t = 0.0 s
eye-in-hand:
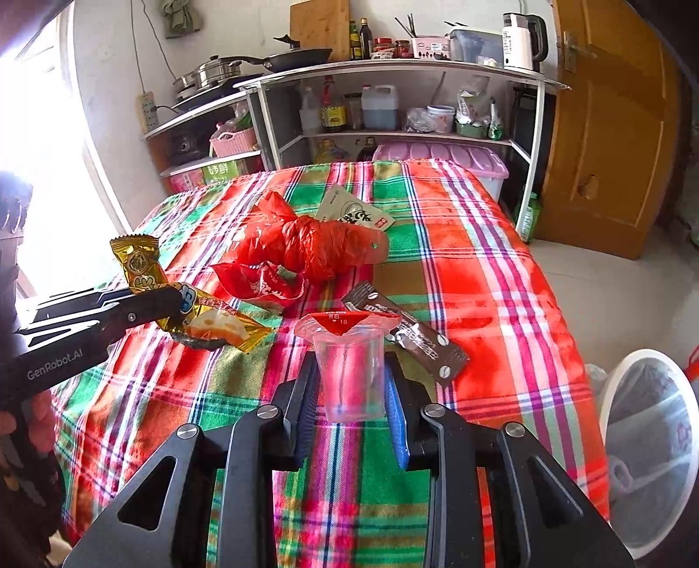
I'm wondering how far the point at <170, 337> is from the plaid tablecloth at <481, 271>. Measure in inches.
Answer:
10.4 inches
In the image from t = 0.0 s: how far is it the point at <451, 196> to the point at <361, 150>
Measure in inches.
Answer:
41.0 inches
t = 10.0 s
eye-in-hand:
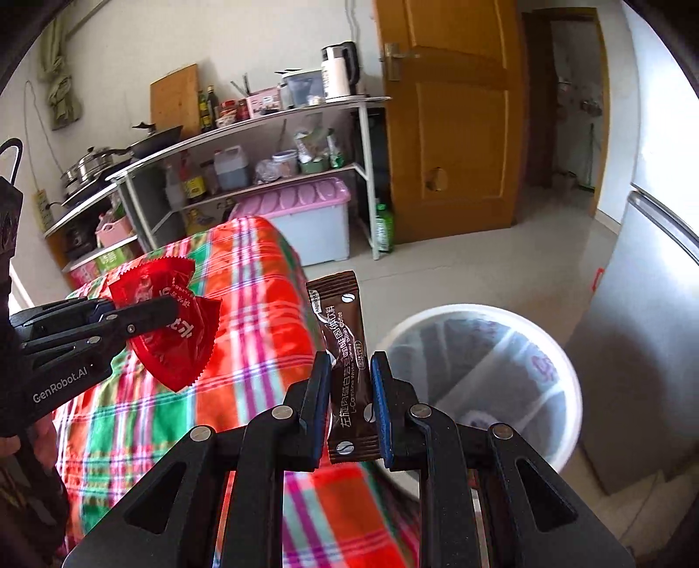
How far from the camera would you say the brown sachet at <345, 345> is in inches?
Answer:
4.6 inches
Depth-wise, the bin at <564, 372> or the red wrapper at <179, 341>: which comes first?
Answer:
The red wrapper
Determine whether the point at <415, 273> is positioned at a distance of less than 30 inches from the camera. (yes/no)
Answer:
No
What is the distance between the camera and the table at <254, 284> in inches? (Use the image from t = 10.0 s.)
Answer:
12.5 inches
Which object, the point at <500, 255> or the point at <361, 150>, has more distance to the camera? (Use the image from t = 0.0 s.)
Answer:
The point at <361, 150>
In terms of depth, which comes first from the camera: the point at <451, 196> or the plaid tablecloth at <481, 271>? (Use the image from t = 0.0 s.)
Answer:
The plaid tablecloth at <481, 271>
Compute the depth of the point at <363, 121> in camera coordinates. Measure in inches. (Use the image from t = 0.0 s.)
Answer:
40.5 inches
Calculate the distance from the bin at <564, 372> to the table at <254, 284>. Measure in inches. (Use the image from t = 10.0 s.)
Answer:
14.9 inches
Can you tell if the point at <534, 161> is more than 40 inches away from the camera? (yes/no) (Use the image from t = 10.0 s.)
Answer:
Yes
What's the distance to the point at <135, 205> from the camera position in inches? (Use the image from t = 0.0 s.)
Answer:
38.9 inches
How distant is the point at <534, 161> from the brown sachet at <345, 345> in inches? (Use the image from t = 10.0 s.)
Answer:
110.2 inches
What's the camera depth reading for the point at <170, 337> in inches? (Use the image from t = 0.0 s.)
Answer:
7.4 inches
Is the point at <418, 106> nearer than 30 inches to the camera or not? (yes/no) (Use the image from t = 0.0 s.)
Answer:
No
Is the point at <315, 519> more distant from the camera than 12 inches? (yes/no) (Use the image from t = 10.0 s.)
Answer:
No
